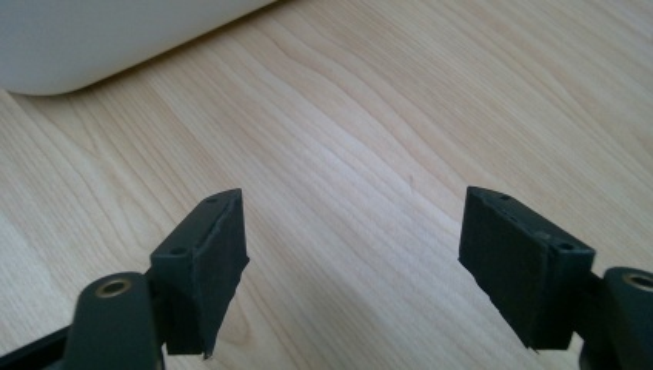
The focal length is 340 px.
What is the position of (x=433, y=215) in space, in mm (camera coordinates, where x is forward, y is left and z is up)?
(159, -51, -14)

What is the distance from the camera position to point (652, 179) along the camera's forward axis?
0.190 metres

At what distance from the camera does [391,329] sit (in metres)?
0.135

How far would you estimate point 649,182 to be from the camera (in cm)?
18.9

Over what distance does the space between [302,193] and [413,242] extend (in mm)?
55

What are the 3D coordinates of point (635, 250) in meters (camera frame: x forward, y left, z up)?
(0.168, -0.156, -0.033)

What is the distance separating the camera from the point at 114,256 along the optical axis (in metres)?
0.130

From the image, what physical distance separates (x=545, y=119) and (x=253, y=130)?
0.170 meters

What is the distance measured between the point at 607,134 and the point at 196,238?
23.9cm

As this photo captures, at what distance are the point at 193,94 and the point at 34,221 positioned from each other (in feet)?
0.277

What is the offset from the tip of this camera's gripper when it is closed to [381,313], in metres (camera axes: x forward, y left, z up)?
(0.024, -0.014, -0.046)

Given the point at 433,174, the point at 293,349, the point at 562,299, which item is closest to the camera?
the point at 562,299

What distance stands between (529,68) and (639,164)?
0.084 metres

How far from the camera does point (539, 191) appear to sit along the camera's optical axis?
0.174 meters

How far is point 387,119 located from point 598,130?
13.4 cm

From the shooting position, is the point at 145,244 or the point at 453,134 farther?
the point at 453,134

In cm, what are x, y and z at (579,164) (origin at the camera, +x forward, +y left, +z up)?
(18.7, -14.3, 1.2)

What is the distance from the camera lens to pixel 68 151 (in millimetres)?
144

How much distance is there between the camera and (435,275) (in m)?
0.147

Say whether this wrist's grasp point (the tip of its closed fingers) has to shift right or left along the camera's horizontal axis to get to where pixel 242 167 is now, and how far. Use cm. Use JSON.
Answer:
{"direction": "left", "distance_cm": 4.7}

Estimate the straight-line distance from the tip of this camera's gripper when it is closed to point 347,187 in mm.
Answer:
46

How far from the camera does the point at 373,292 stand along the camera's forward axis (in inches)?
5.49

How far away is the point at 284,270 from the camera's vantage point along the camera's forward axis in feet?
0.452

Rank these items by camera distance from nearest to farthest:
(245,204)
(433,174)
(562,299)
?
(562,299) → (245,204) → (433,174)

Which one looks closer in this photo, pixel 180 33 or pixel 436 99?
pixel 180 33

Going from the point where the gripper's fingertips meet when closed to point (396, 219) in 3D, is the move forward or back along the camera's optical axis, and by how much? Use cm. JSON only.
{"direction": "forward", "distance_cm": 4.3}

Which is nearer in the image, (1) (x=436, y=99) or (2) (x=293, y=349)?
(2) (x=293, y=349)
